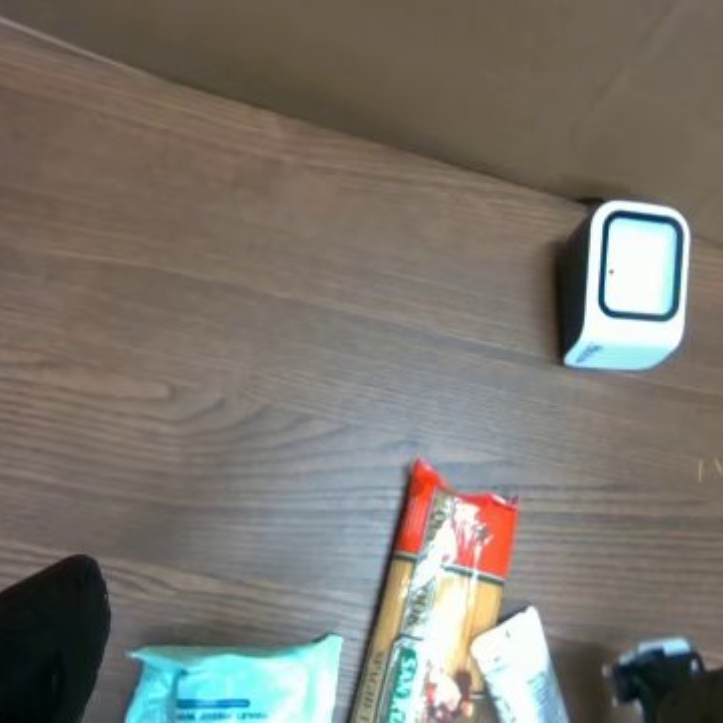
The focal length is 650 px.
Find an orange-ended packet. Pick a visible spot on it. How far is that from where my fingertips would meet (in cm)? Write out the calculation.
Where the fingertips would meet: pixel (436, 594), depth ≈ 9.5 cm
Orange-ended packet: pixel (422, 683), depth ≈ 42.8 cm
Ahead = object depth − fingertip depth = 42.8 − 9.5 = 33.3 cm
Right of the fingertips ≈ -1.2 cm
Down from the fingertips ≈ 17.7 cm
Total distance = √(ahead² + right² + down²) = √(33.3² + (-1.2)² + 17.7²) = 37.7 cm
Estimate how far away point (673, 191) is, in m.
0.584
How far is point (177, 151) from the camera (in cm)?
53.2
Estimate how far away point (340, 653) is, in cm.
45.2
